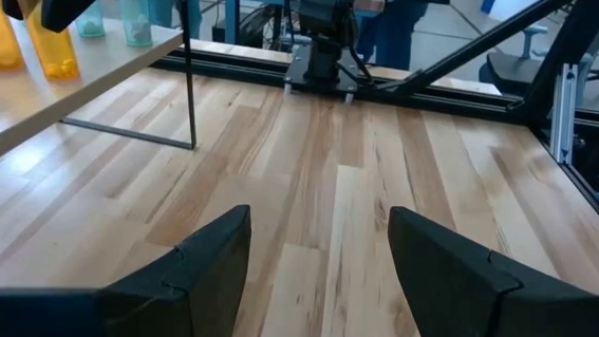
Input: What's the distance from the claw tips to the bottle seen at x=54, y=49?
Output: 23.7 cm
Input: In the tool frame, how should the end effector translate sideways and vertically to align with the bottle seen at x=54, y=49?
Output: 17.7 cm left, 5.0 cm up
